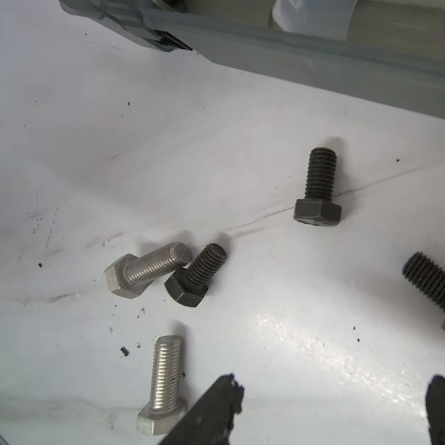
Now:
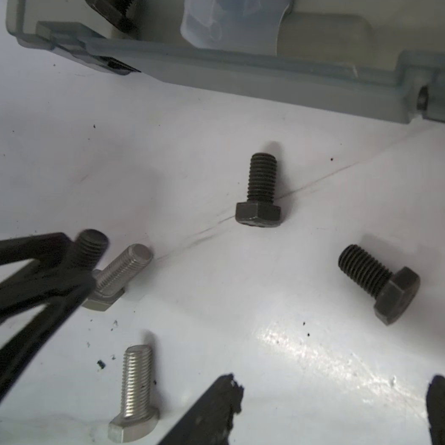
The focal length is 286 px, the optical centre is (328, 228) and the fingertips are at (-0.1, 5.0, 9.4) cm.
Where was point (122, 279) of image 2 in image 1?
[157, 268]
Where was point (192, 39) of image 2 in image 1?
[282, 22]
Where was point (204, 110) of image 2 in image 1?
[254, 96]
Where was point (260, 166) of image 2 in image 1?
[321, 162]
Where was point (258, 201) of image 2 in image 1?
[321, 199]
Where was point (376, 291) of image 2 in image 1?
out of view
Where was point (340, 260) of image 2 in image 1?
[406, 268]
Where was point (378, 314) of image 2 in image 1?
out of view
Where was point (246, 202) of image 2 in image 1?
[305, 199]
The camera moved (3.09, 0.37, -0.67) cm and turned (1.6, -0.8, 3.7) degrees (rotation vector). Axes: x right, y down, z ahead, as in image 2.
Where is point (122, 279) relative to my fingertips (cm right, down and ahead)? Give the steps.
Same point in image 1: (157, 268)
Lens distortion: small
Corrected for the turn = (157, 268) rotated by (-1.6, 0.8, -3.7) degrees = (165, 287)
Disparity in x = 165 − 122 = 43 px
Pixels from centre = 165 − 328 = -163 px
Depth = (focal length × move right − pixels from centre × move ahead) / disparity = (286 × 3.09 − (-163) × (-0.67)) / 43 = (883.74 − 109.21) / 43 = 774.53 / 43 = 18.0 cm
Right of the camera ≈ -13.0 cm
Down from the camera ≈ 3.0 cm
Offset = (right, down, depth) − fingertips = (-13.0, 3.0, 18.0) − (-0.1, 5.0, 9.4) = (-12.9, -2.0, 8.6) cm
Is that point where the fingertips would close? no
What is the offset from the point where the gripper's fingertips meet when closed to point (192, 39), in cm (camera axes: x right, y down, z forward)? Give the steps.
Same point in image 1: (282, 22)
Lens distortion: small
Corrected for the turn = (282, 22) rotated by (-1.6, 0.8, -3.7) degrees = (274, 38)
Disparity in x = 274 − 192 = 82 px
Pixels from centre = 274 − 328 = -54 px
Depth = (focal length × move right − pixels from centre × move ahead) / disparity = (286 × 3.09 − (-54) × (-0.67)) / 82 = (883.74 − 36.18) / 82 = 847.56 / 82 = 10.3 cm
Right of the camera ≈ -4.9 cm
Down from the camera ≈ -6.4 cm
Offset = (right, down, depth) − fingertips = (-4.9, -6.4, 10.3) − (-0.1, 5.0, 9.4) = (-4.8, -11.4, 0.9) cm
Is that point where the fingertips would close? no
